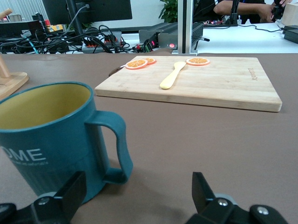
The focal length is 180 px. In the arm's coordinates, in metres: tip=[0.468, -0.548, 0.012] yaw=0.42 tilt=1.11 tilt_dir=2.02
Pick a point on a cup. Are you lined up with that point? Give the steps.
Cup: at (46, 135)
Going straight down, the gripper lands at: (141, 196)
Gap right in the image ≈ -0.055 m
Gap up in the image ≈ -0.010 m, ignoring height (the point only appears above the landing spot because of the viewpoint)
Image right, in the arm's axes = (cos(yaw), sin(yaw)) = (cos(0.42), sin(0.42)) = (0.913, 0.408)
Image up, in the arm's axes = (-sin(yaw), cos(yaw)) = (-0.408, 0.913)
Move = gap right × image right + gap up × image up = -0.055 × (0.913, 0.408) + (-0.010) × (-0.408, 0.913) = (-0.046, -0.032) m
Target = tip + move = (0.468, -0.548) + (-0.046, -0.032) = (0.422, -0.580) m
Length of the move = √((-0.046)² + (-0.032)²) = 0.056 m
Lined up (within 0.02 m)? 0.056 ≥ 0.02, so no
